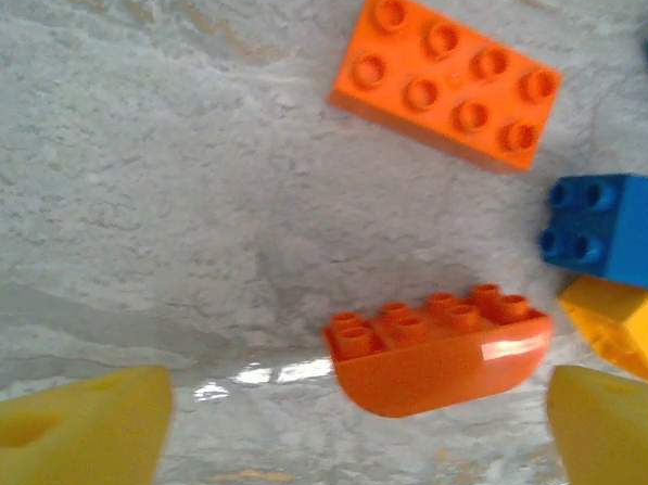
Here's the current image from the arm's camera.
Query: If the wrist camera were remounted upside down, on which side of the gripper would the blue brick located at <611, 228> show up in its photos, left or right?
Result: Left.
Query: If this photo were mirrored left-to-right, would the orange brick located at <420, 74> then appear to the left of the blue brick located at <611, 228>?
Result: No.
